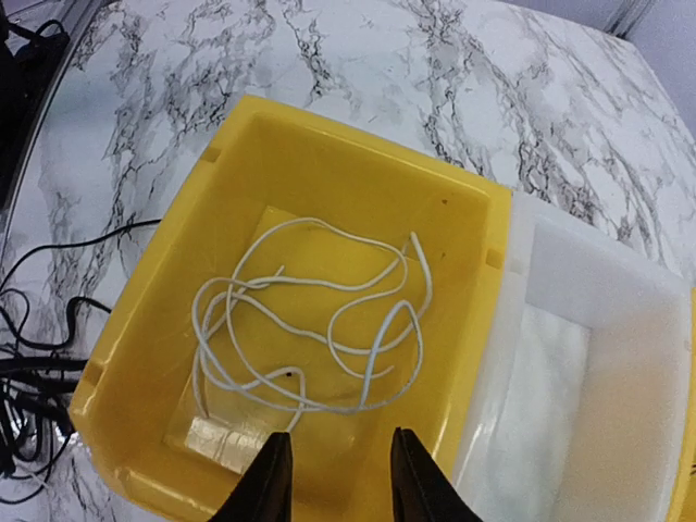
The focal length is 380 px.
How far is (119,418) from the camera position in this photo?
4.40 inches

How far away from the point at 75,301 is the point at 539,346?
273mm

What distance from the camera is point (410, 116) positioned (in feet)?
0.824

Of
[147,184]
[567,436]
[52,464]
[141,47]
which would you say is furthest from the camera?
[141,47]

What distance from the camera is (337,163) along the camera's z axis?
0.153m

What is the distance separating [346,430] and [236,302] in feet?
0.278

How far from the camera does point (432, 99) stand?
0.854 feet

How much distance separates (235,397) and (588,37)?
53.7cm

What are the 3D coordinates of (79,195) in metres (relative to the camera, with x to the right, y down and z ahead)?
(-0.172, -0.042, 0.206)

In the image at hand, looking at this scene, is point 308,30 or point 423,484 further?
point 308,30

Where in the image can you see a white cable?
(310, 318)

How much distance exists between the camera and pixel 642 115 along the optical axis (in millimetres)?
301

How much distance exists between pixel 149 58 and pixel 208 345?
244mm

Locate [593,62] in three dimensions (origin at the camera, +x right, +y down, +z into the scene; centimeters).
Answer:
(29.3, -22.6, 32.2)

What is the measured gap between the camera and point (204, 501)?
0.396ft

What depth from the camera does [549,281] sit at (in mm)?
172

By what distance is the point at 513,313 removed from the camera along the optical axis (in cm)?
12.2
